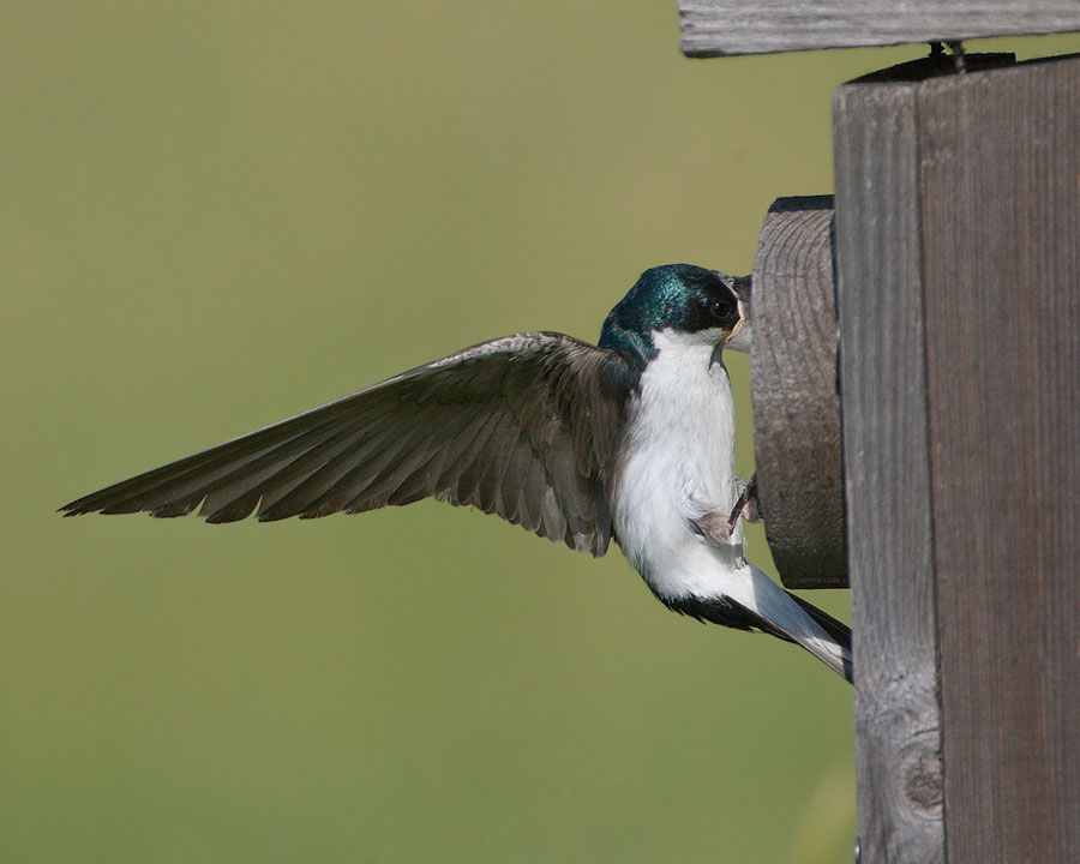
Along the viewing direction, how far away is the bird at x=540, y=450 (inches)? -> That's 23 inches.
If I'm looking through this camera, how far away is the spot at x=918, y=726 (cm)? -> Depth: 45 centimetres.
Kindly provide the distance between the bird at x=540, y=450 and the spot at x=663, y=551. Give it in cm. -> Just about 4 centimetres.
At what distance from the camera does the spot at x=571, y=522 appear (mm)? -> 588 millimetres from the camera.
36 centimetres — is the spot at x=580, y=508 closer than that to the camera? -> No
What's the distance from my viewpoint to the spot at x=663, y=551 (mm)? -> Its depth is about 564 millimetres.
